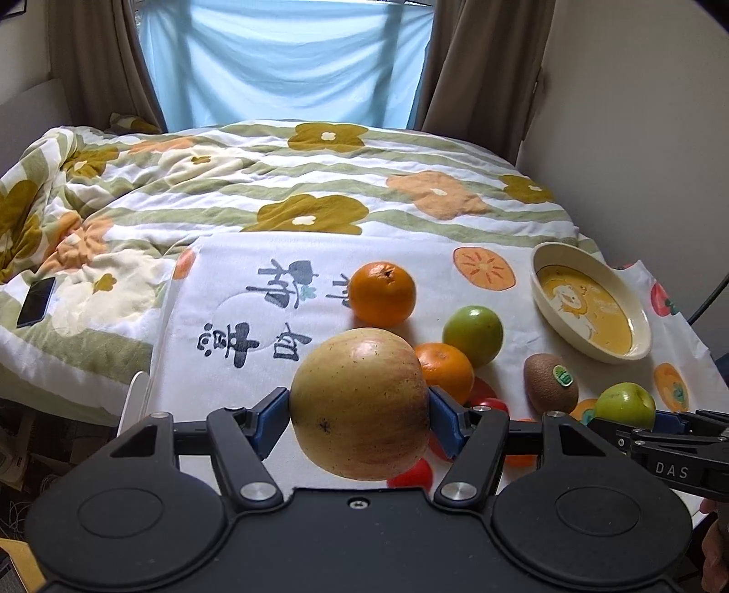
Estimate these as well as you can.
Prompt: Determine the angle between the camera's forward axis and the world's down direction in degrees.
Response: 46

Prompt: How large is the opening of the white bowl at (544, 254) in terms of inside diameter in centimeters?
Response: 19.0

